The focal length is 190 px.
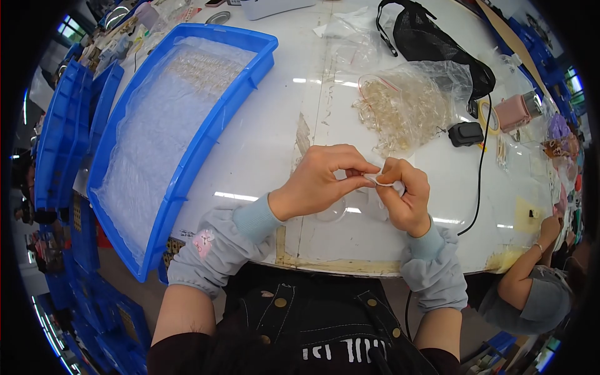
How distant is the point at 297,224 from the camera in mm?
317

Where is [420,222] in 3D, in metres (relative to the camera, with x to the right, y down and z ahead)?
(0.157, 0.039, 0.225)

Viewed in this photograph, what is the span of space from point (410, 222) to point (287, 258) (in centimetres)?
20.6

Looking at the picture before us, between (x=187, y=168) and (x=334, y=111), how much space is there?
269mm

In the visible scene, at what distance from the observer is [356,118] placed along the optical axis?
0.319m

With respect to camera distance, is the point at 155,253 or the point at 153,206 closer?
the point at 155,253

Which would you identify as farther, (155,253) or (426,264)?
(155,253)

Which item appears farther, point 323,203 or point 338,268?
point 338,268

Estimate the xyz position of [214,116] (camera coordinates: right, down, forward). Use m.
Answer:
(-0.139, -0.117, 0.253)

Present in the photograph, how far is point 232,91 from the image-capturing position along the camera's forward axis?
254 millimetres

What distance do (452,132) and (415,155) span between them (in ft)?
0.392

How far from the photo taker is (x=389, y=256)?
12.28 inches

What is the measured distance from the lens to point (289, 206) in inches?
9.38

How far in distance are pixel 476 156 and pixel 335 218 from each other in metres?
0.364

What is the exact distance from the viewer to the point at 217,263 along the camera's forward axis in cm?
25.3

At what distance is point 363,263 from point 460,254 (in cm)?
22.7

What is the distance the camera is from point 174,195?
26.4 centimetres

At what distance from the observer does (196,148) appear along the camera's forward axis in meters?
0.255

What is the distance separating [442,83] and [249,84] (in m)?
0.387

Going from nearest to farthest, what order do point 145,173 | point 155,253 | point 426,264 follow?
point 426,264
point 155,253
point 145,173

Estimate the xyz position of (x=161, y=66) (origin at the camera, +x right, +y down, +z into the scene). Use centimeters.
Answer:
(-40.0, -35.1, 32.9)

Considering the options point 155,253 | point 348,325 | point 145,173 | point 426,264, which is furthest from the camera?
point 145,173

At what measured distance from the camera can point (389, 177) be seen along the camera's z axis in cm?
22.0
